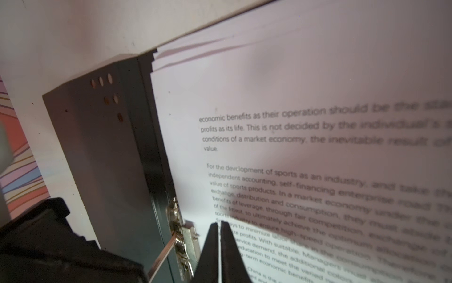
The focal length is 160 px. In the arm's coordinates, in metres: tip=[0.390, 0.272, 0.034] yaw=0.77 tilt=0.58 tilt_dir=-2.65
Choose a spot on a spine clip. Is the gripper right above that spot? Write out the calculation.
Spine clip: pixel (179, 232)
Where the gripper would land: (228, 214)
Error right in the image ≈ -0.049 m
Error up in the image ≈ -0.040 m
Image right, in the arm's axes = (cos(yaw), sin(yaw)) = (cos(0.77), sin(0.77)) = (0.718, 0.696)
Image up, in the arm's axes = (-sin(yaw), cos(yaw)) = (-0.696, 0.718)
Move = error right × image right + error up × image up = -0.049 × (0.718, 0.696) + (-0.040) × (-0.696, 0.718) = (-0.007, -0.063) m
Goal = tip + move = (0.390, 0.272) + (-0.007, -0.063) = (0.383, 0.209) m
Length of the move = √((-0.007)² + (-0.063)²) = 0.063 m
Lined up (within 0.02 m)? 0.063 ≥ 0.02, so no
